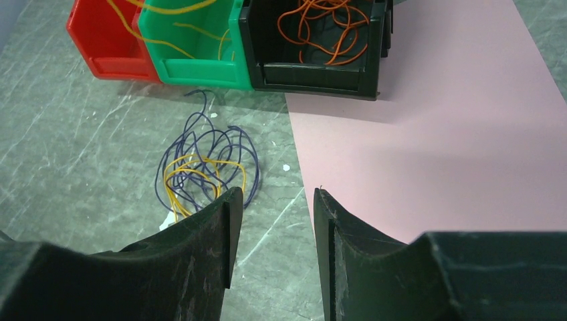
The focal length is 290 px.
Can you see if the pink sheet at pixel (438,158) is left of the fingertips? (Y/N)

N

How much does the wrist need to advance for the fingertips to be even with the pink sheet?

It's 7.7 centimeters.

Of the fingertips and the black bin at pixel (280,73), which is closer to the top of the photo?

The black bin at pixel (280,73) is closer to the top edge than the fingertips.

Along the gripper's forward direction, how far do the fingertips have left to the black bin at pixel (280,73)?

Still 15.1 centimeters.

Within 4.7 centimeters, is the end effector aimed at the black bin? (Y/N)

Y

